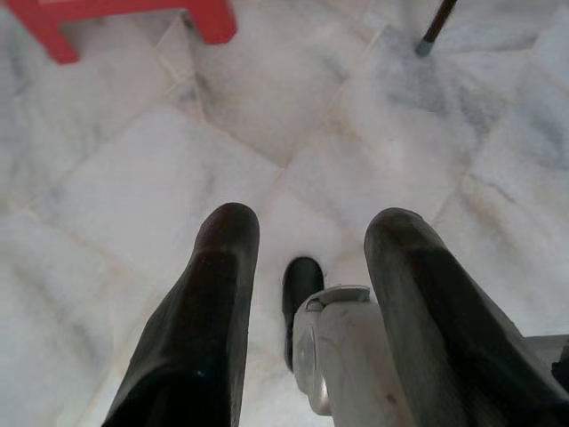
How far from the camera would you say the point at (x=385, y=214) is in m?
0.10 metres
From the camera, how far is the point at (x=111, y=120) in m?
0.65 metres
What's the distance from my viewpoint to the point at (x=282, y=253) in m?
0.63 metres
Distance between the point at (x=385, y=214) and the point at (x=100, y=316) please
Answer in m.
0.65 metres
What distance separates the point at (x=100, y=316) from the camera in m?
0.62 metres
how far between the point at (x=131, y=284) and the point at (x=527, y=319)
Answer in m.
0.70 metres
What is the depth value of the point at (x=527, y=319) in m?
0.63 metres
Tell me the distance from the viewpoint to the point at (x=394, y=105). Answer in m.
0.66 metres
